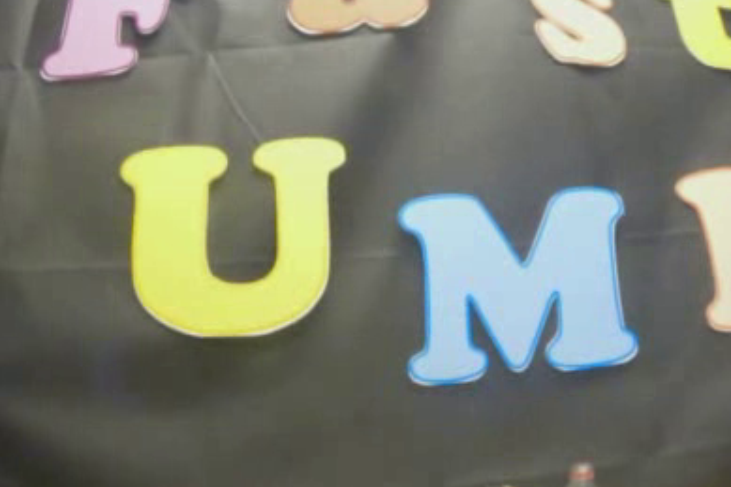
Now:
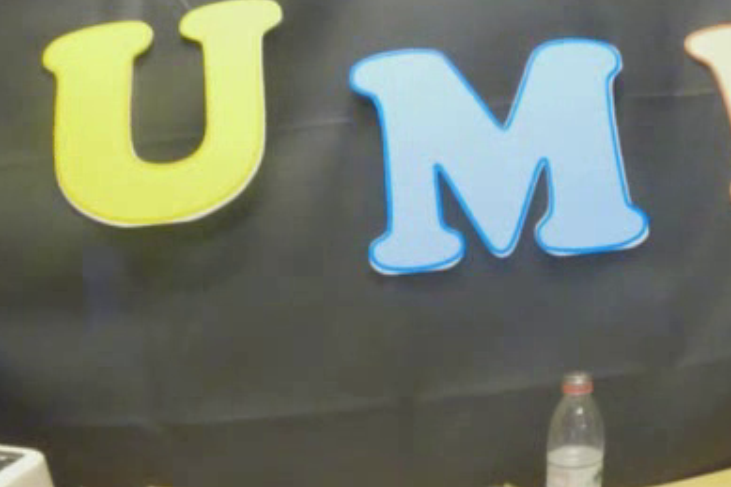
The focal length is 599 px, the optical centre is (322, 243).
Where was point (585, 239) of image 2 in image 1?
[586, 357]
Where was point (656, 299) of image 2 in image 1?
[642, 403]
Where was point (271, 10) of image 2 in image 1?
[336, 151]
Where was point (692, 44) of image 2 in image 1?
[682, 187]
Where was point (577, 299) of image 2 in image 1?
[578, 405]
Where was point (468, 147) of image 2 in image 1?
[495, 280]
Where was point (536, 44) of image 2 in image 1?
[554, 191]
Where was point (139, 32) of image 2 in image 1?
[215, 158]
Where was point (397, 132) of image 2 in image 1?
[437, 266]
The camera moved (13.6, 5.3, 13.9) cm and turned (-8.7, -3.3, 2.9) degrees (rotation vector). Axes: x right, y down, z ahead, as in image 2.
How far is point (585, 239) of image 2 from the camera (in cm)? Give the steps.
In image 1: (586, 357)
Lens distortion: too large to triangulate
Estimated depth ≈ 75.2 cm
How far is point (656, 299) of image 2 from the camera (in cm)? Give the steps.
In image 1: (642, 403)
Lens distortion: too large to triangulate
Estimated depth ≈ 72.6 cm
